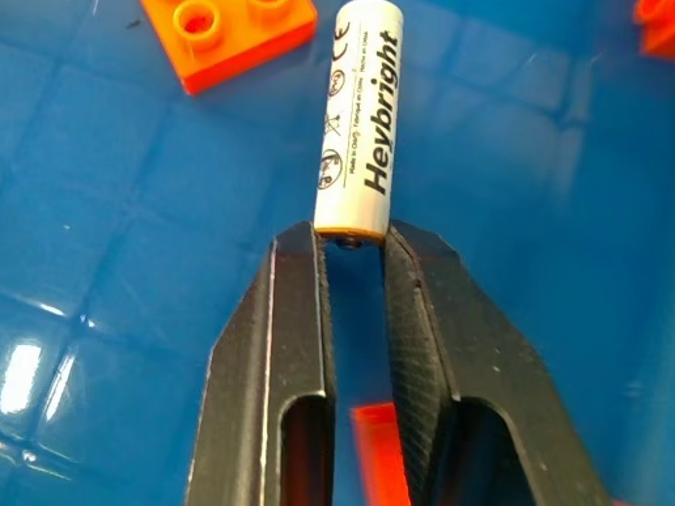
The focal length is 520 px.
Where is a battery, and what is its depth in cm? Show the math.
Pixel: (359, 114)
Edge pixels: (326, 116), (395, 121)
Apparent size = √((395 - 326)² + (121 - 116)²) = 69 px
Physical size ≈ 1.4 cm
Depth = focal length · physical size / apparent size = 520 · 1.4 / 69 = 10.6 cm
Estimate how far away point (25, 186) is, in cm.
11.4
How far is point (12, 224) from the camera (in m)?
0.112
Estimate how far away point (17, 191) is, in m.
0.114
